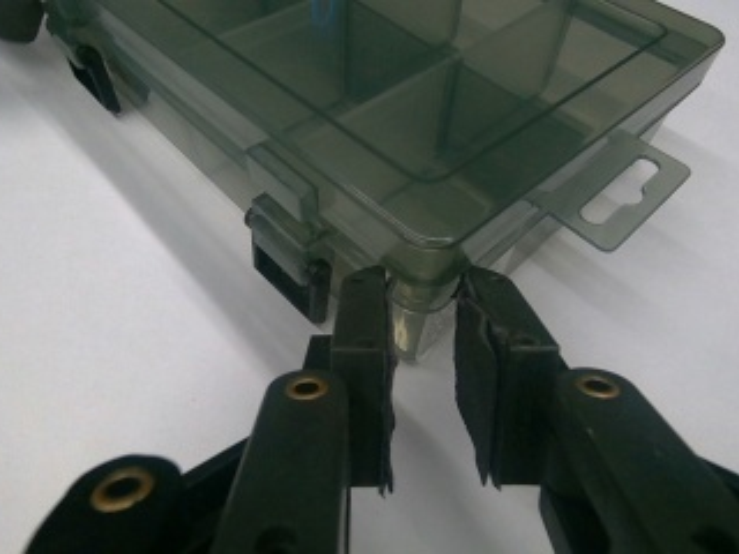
The box at (409, 102) appears at a camera distance of 12 cm.
From the look of it, the latch at (289, 271) is 12 cm from the camera.
The distance from the camera to point (451, 201) is 9 cm.
With point (266, 238) set to zero depth, point (84, 178) sits at 5 cm.
Of point (566, 252) and point (705, 423), the one with the larger depth is point (566, 252).
The photo places point (585, 252) at a depth of 16 cm.
